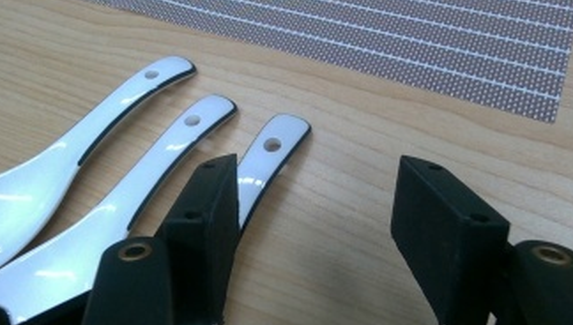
Relative to the camera, point (503, 113) is deeper than point (163, 248) by 87 millimetres.
The distance between the lens and point (252, 92) is 175 millimetres.
The depth of point (517, 62) is 164 millimetres.
The camera is separated from point (200, 158) by 162 millimetres.
The distance between the lens and point (554, 75) is 159 millimetres.
